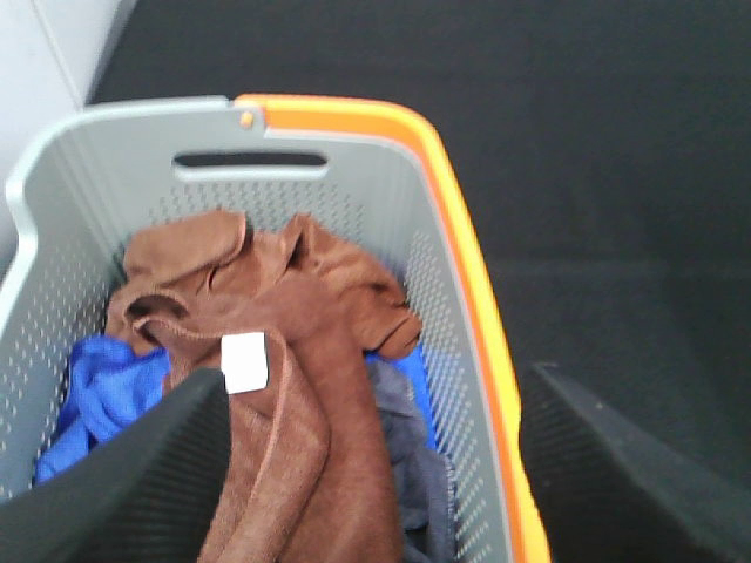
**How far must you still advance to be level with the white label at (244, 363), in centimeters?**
20.4 cm

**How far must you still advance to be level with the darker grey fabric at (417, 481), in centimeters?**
17.9 cm

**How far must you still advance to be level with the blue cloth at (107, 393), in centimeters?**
21.5 cm

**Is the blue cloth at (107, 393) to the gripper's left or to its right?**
Left

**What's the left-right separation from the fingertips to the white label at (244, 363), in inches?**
2.9 in left

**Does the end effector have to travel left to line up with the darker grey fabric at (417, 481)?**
No

